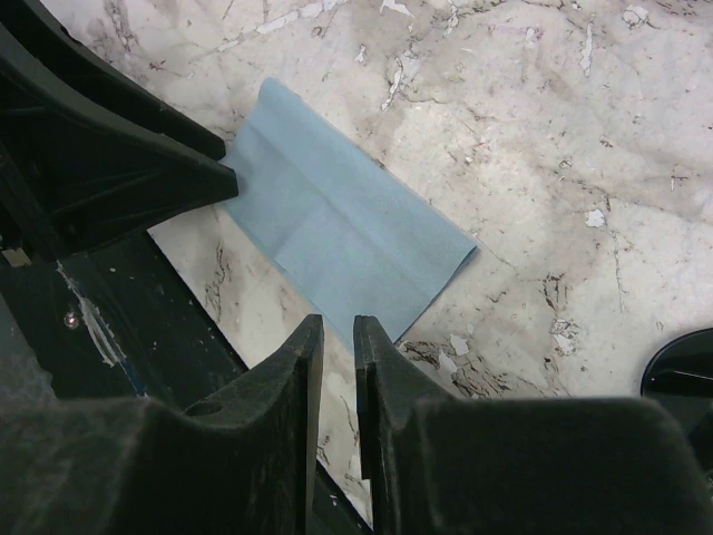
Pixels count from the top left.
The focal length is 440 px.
Q1. I need the approach-axis distance from the fingertips to the light blue cloth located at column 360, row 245. No need to be exact.
A1. 5 centimetres

